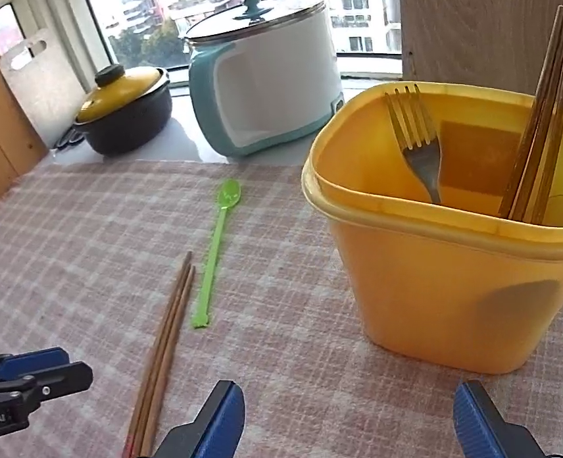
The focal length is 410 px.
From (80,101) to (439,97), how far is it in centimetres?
79.7

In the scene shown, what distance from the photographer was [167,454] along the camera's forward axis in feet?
0.261

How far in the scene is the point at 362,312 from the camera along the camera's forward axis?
240 millimetres

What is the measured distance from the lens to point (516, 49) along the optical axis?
0.339 metres

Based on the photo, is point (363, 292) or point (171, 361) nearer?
point (363, 292)

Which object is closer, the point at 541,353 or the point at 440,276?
the point at 440,276

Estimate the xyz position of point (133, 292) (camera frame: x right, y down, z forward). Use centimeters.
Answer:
(-13.9, 5.5, 35.8)

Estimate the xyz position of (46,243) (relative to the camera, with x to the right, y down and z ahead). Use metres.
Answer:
(-0.313, 0.009, 0.472)

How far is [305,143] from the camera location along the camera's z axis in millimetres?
463

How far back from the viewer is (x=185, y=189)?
45.4 cm

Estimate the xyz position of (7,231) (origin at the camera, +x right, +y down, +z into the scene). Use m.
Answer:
(-0.442, -0.012, 0.541)

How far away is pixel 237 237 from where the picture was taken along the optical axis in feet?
1.217

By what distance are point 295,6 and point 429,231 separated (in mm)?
373

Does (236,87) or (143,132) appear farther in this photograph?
(143,132)

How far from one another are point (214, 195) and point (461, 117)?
27.7 cm

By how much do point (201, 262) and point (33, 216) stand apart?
0.364 m

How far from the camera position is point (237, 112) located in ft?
1.379

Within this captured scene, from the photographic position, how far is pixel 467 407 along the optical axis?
0.093 metres

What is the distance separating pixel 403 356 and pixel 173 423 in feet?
0.548

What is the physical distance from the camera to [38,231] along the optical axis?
19.83 inches

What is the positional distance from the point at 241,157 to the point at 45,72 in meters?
0.546

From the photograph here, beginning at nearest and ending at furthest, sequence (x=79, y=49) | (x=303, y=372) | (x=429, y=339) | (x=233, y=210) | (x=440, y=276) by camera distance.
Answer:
(x=440, y=276) < (x=429, y=339) < (x=303, y=372) < (x=233, y=210) < (x=79, y=49)

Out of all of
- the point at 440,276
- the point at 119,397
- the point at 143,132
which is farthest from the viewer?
the point at 143,132
